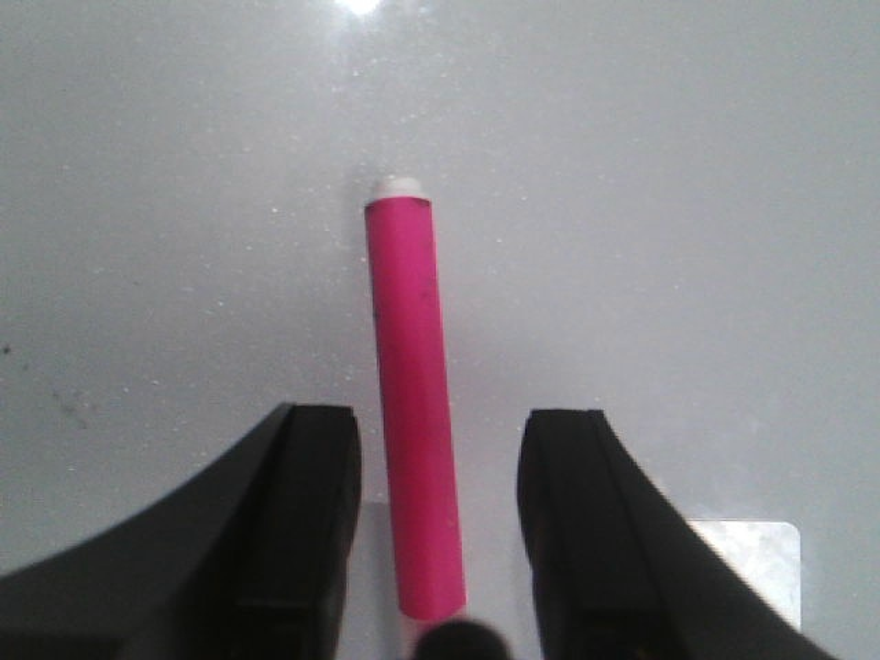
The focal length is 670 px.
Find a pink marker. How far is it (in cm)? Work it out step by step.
Position in the image: (411, 413)
Opposite edges: (383, 407), (449, 401)
Size in the image = sqrt((449 - 383)^2 + (407 - 401)^2) = 66 px
True size: about 1.5 cm
Distance = focal length * true size / size in the image = 670 * 1.5 / 66 = 15.2 cm
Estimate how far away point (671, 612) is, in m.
0.069
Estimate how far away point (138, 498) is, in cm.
15.9
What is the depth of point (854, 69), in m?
0.170
